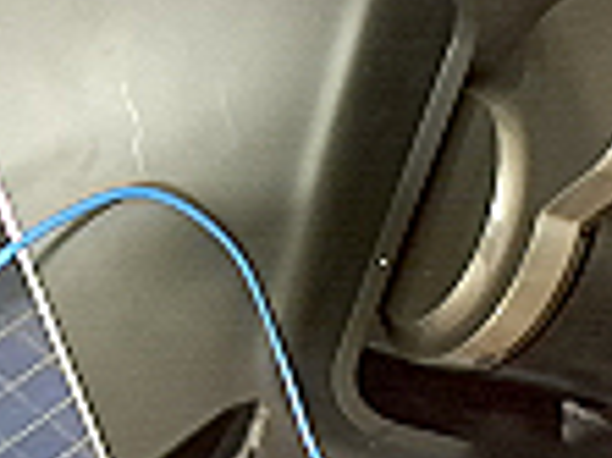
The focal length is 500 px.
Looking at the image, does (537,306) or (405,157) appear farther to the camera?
(405,157)

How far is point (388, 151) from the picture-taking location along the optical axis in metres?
0.208

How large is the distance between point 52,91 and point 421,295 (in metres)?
0.168

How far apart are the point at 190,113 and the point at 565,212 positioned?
0.151 m

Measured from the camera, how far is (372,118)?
21.6 cm

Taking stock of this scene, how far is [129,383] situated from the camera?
0.743 ft

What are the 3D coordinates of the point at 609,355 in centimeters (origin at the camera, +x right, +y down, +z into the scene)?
(11.1, 4.7, 17.5)

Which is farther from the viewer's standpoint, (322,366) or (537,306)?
(322,366)

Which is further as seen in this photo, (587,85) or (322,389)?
(322,389)

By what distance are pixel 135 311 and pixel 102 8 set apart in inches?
4.99

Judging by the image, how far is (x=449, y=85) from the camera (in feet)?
0.630

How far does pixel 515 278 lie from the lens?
0.158m

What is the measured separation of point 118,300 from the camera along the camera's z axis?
0.219 m

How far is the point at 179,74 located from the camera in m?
0.211

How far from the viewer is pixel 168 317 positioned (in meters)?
0.225

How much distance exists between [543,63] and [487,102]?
0.025m

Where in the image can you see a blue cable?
[135,195]

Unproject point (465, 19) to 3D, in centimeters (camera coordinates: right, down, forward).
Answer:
(6.3, -8.2, 19.1)
